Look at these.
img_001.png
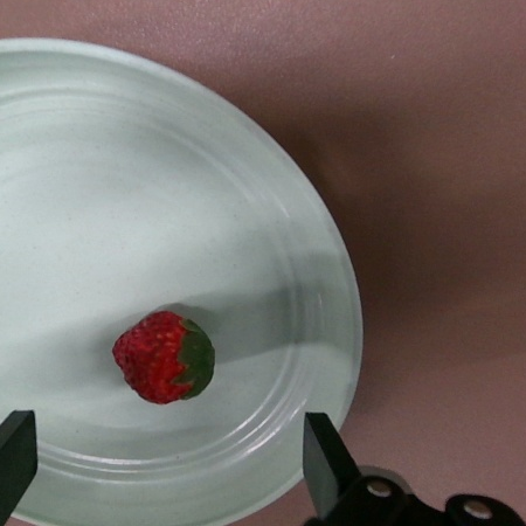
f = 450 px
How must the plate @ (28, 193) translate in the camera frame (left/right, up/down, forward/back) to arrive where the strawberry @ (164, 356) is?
0.050 metres right / 0.056 metres down / 0.010 metres back

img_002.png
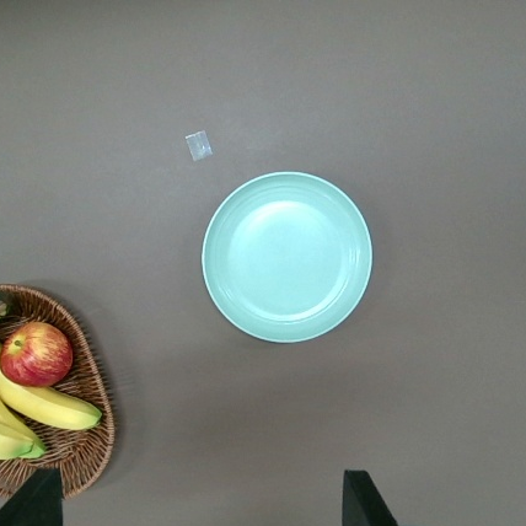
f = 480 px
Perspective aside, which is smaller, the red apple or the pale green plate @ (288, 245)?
the red apple

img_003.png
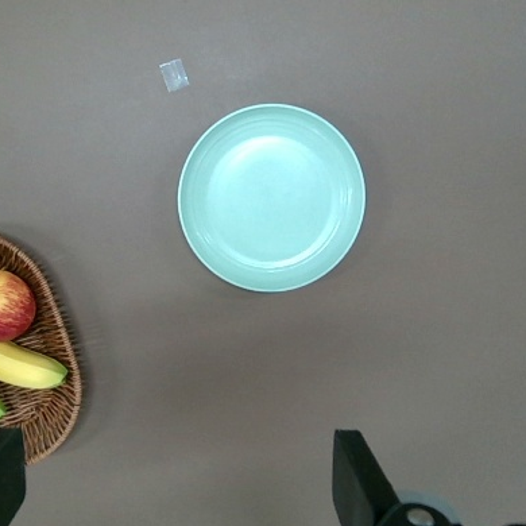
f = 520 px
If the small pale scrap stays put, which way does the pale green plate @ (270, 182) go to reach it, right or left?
left

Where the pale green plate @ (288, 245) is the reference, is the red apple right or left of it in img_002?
left

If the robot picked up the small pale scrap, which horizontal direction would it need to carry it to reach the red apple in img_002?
left

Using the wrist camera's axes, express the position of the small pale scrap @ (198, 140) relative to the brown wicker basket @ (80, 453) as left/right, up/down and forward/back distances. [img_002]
0.150 metres right / 0.379 metres up / 0.035 metres back

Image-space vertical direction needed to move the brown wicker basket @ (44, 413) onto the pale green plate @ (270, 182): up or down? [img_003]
up

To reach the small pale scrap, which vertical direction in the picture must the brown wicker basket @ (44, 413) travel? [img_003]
up

